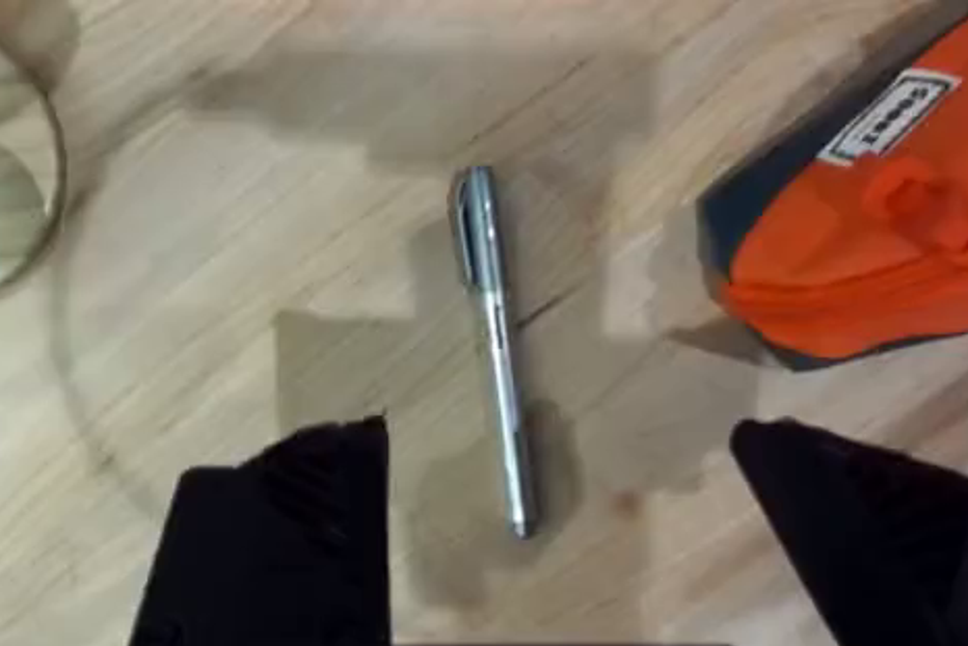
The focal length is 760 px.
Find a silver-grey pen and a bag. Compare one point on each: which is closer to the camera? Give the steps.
Silver-grey pen: pixel (472, 190), depth ≈ 27.0 cm
Bag: pixel (898, 252), depth ≈ 20.7 cm
Compare the depths: 20.7 < 27.0
Answer: bag
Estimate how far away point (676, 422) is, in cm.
29.5
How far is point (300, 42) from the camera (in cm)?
27.0
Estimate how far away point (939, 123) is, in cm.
21.6
